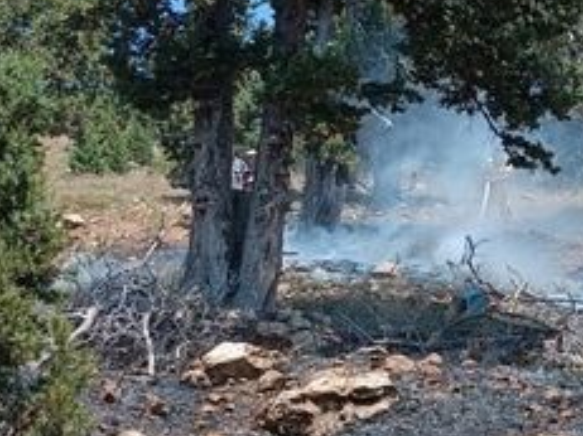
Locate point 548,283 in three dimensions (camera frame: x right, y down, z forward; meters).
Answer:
(4.30, 1.09, 23.17)

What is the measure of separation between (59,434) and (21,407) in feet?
0.59

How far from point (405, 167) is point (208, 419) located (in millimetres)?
30246

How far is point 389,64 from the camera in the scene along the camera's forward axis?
32.8m

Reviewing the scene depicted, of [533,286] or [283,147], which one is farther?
[533,286]

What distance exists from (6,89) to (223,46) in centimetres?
635

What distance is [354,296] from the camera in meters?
16.8

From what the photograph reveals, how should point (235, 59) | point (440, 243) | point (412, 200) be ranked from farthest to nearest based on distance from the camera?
point (412, 200) > point (440, 243) > point (235, 59)

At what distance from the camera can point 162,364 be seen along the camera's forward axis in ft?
26.6

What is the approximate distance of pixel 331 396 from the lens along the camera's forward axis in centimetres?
702

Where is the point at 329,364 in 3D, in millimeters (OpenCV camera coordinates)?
(215, 829, 7894)

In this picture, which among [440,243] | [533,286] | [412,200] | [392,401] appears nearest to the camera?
[392,401]

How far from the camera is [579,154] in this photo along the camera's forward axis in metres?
41.5

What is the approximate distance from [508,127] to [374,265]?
9776 millimetres

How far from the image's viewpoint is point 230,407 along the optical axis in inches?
283

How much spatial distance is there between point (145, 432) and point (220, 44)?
5.57 m

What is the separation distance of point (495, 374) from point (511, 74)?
4374 mm

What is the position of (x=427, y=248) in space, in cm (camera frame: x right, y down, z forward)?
(256, 57, 2616)

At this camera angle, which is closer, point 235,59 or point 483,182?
point 235,59

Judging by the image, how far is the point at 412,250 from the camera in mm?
25614

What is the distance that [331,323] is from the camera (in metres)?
11.0

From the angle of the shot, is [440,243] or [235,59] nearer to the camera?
[235,59]

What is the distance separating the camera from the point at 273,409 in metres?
6.88
